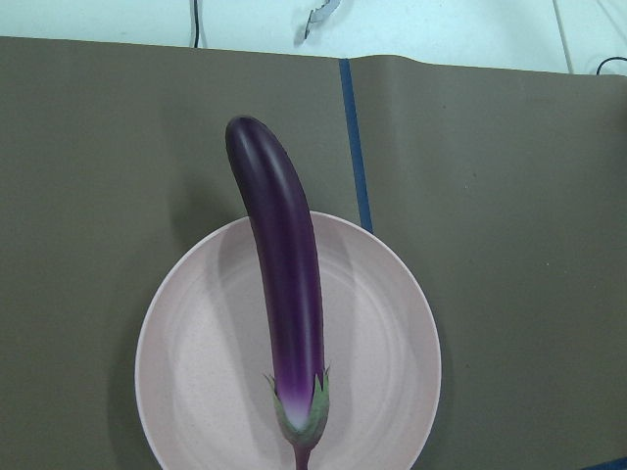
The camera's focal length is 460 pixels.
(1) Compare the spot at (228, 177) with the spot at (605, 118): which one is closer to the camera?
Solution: The spot at (228, 177)
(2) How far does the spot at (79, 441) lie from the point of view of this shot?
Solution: 30.5 cm
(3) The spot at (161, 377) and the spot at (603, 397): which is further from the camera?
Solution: The spot at (603, 397)
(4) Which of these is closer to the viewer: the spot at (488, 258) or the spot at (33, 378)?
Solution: The spot at (33, 378)
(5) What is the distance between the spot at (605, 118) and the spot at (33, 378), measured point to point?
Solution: 59.9 cm
